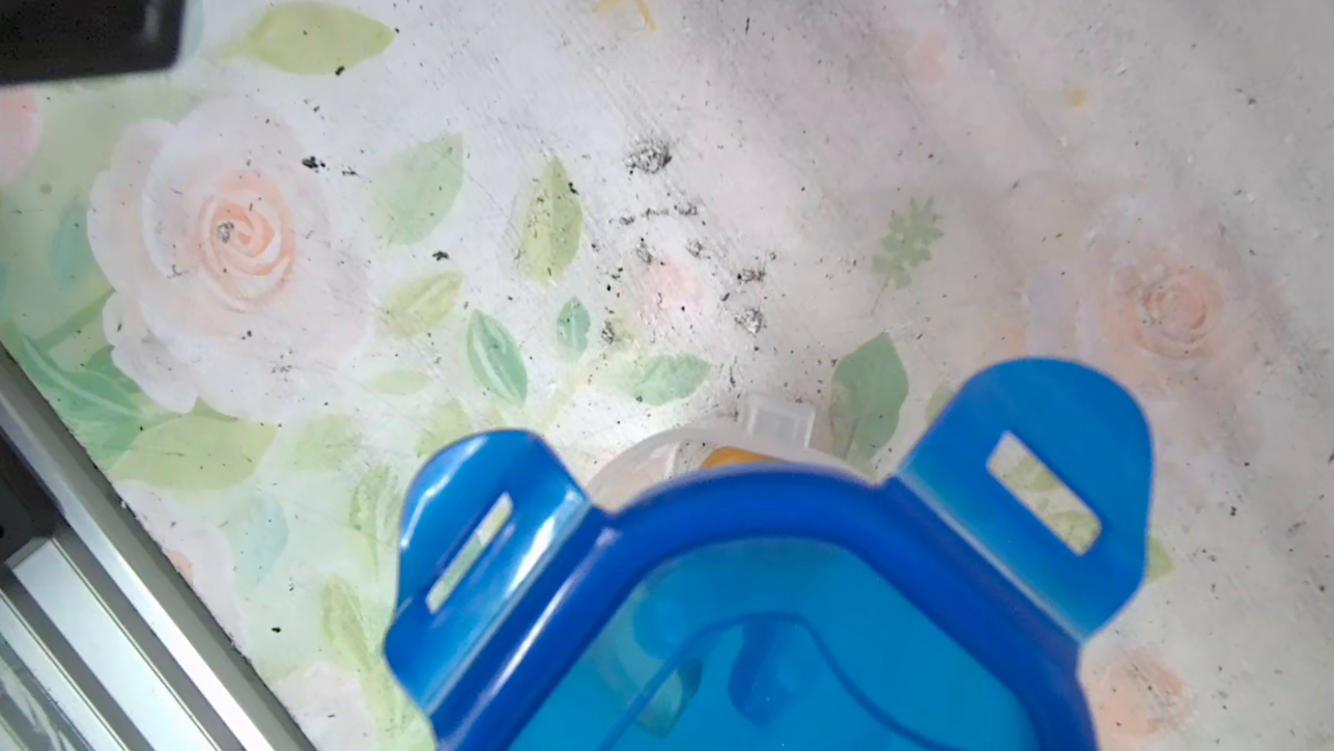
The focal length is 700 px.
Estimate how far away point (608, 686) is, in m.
0.082
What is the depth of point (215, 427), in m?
0.275
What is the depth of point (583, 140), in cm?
27.1
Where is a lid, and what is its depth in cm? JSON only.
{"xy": [758, 693], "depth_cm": 8.4}
